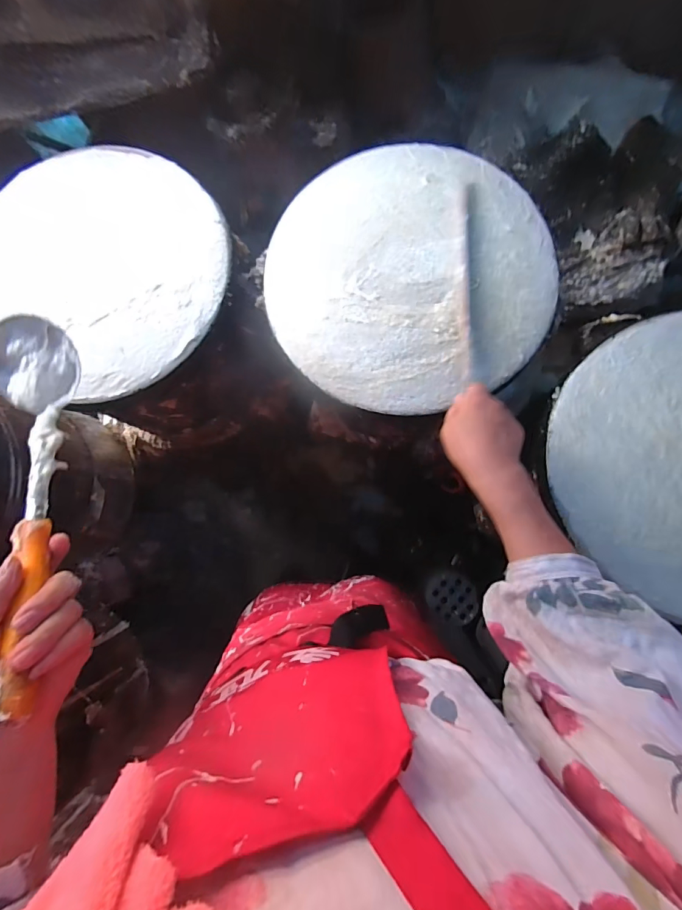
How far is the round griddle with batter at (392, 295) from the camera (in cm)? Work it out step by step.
Edges: (263, 279), (559, 279)
Real size ~ 38.9 cm
Size in the image = 559 - 263 = 296 px
Focal length ~ 410 px
Depth = focal length * real size / size in the image = 410 * 38.9 / 296 = 53.9 cm
